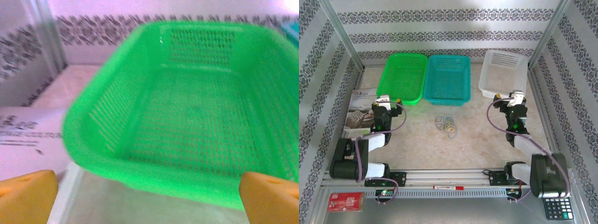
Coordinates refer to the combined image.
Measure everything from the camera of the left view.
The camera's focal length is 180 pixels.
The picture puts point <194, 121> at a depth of 11.5 inches.
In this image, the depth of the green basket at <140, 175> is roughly 5.0 inches.
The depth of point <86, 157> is 5.4 inches.
